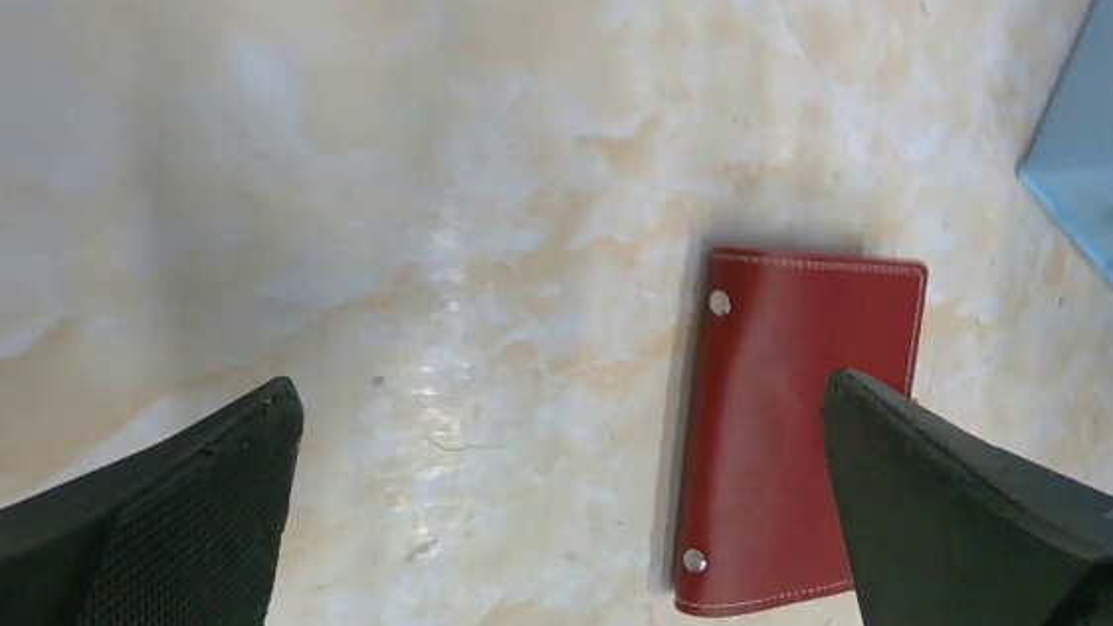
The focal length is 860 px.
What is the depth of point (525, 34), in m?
0.211
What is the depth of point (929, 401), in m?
0.309
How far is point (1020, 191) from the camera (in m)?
0.325
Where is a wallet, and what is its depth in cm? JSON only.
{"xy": [814, 315], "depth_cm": 24.9}
